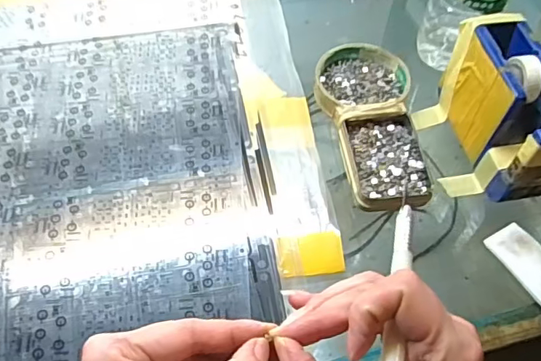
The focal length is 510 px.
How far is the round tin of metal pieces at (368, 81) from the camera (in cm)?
46.3
